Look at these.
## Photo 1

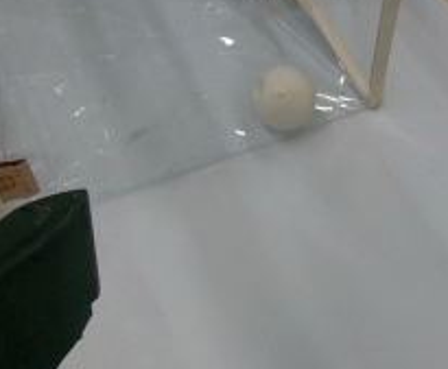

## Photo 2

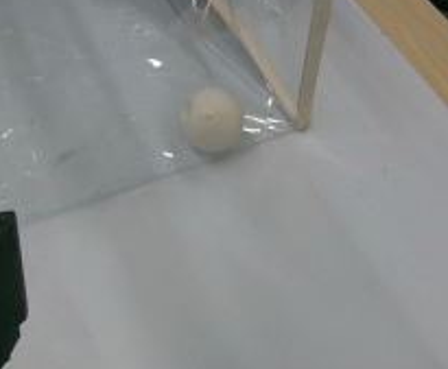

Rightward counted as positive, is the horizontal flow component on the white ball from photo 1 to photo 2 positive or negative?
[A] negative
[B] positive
[A]
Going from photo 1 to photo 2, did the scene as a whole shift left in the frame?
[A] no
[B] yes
[B]
